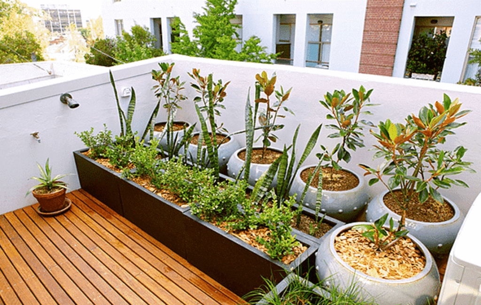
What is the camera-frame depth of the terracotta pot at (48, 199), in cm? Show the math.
Opposite edges: (31, 192), (65, 192)
True size parallel to the image plane ≈ 33.6 cm
Size in pixels = 65 - 31 = 34 px
Focal length ≈ 340 px
Depth = focal length * true size / size in pixels = 340 * 33.6 / 34 = 336.0 cm
